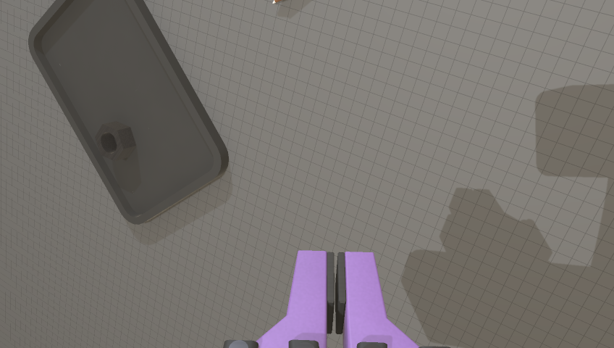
Q1. which is deeper the tray at pixel (134, 91) or the point at (428, 49)
A1. tray at pixel (134, 91)

Q2. Need depth of the point at (17, 101) from the camera. In cm, please. Digits only.
A2. 53.7

Q3. Give me the range from the camera to the point at (541, 212). In cm, please. Digits only.
A3. 32.9

Q4. What's the depth of the point at (359, 114) in this frame (cm)? Digits only.
A4. 36.8

